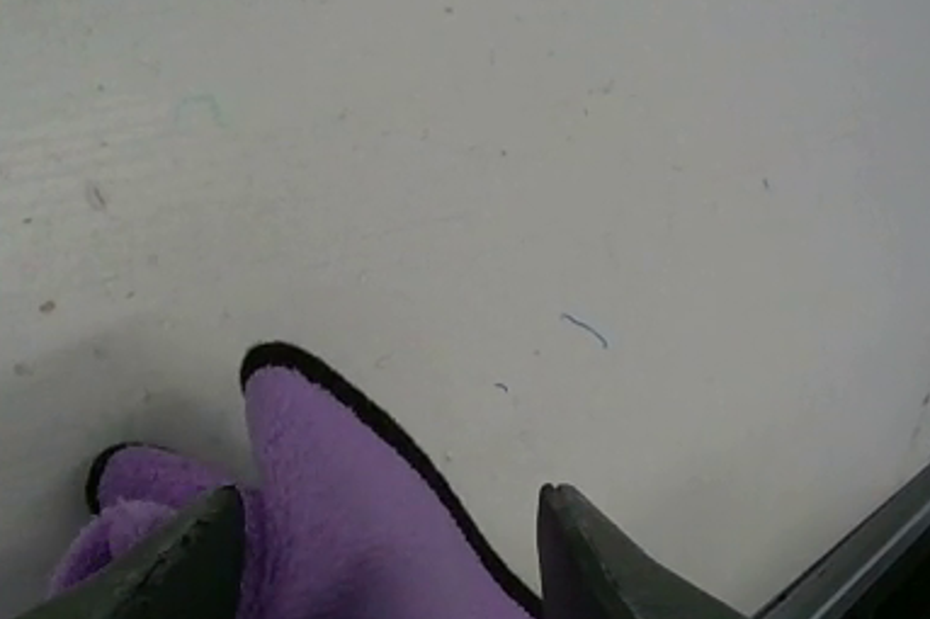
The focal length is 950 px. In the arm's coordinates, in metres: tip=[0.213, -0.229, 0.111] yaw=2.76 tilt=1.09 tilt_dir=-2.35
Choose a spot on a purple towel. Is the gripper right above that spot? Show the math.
Purple towel: at (377, 598)
Going straight down, the gripper lands at: (291, 486)
Offset right in the picture: about 0.017 m
Offset up in the picture: about -0.021 m
Picture right, in the arm's axes = (cos(yaw), sin(yaw)) = (cos(2.76), sin(2.76)) = (-0.928, 0.372)
Picture up, in the arm's axes = (-sin(yaw), cos(yaw)) = (-0.372, -0.928)
Move = offset right * picture right + offset up * picture up = 0.017 * (-0.928, 0.372) + (-0.021) * (-0.372, -0.928) = (-0.008, 0.026) m
Target = tip + move = (0.213, -0.229) + (-0.008, 0.026) = (0.205, -0.203) m
Length of the move = sqrt((-0.008)^2 + 0.026^2) = 0.027 m
Lined up (within 0.02 m)? 0.027 >= 0.02, so no
